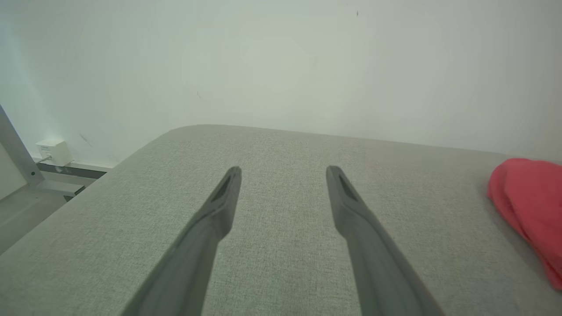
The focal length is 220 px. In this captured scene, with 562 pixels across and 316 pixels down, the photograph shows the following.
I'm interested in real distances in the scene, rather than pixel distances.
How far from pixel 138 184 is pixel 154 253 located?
0.13 meters

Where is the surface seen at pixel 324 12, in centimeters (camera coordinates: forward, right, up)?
(48.2, 9.8, 36.1)

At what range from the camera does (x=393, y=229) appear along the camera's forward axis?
0.758 ft

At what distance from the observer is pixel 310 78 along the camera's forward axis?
0.56m

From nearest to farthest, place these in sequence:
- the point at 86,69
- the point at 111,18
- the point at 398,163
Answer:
the point at 398,163
the point at 111,18
the point at 86,69

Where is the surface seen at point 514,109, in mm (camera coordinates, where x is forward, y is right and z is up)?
(536, 620, 156)

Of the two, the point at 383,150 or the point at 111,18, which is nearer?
the point at 383,150

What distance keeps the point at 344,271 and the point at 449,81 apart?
586 mm

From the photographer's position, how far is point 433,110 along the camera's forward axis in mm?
562

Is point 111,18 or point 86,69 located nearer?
point 111,18

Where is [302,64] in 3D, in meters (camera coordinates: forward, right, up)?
(0.541, 0.054, 0.265)

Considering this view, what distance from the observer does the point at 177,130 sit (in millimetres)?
469

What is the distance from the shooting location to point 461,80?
51.9 centimetres

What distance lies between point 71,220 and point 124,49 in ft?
1.76

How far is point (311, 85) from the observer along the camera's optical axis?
56.4 cm

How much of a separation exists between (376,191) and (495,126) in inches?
22.10

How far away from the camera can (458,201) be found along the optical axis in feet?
0.90

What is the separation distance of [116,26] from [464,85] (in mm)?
917

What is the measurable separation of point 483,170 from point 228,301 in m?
0.43

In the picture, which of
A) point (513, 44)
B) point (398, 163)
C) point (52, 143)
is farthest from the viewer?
point (52, 143)

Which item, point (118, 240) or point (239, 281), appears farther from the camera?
point (118, 240)

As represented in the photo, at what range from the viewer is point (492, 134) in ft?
1.88

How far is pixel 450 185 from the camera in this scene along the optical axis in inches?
11.93
